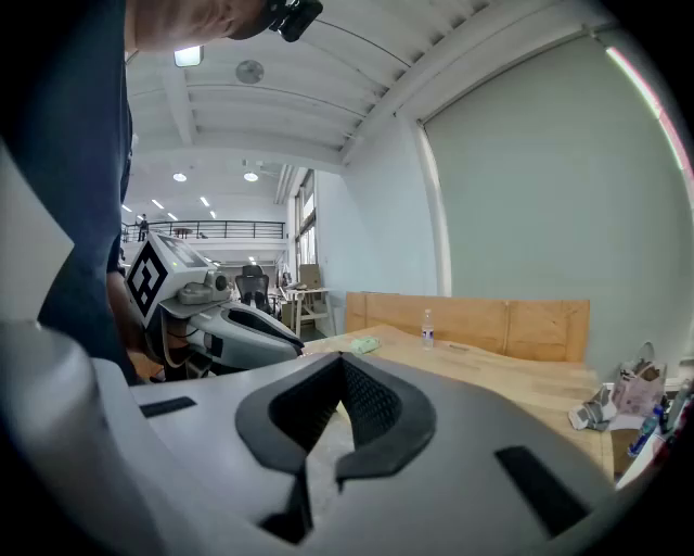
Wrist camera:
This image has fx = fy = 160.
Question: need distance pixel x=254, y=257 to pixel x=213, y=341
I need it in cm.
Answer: 657.2

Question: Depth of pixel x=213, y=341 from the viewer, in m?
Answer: 0.118

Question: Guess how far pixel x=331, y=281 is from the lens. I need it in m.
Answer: 2.597

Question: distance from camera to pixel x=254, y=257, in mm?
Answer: 5707

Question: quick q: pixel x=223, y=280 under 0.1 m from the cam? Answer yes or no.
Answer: No.

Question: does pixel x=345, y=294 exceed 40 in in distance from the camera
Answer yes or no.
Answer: Yes.

